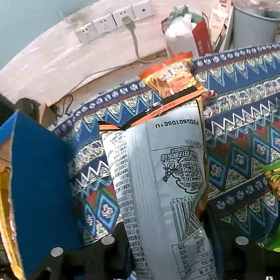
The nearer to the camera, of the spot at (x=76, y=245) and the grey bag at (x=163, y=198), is the grey bag at (x=163, y=198).
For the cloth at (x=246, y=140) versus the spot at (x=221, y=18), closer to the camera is the cloth at (x=246, y=140).
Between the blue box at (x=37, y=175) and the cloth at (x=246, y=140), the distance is 27.6 cm.
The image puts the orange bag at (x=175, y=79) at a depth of 20.7 cm.
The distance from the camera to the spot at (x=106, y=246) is 7.2 cm.
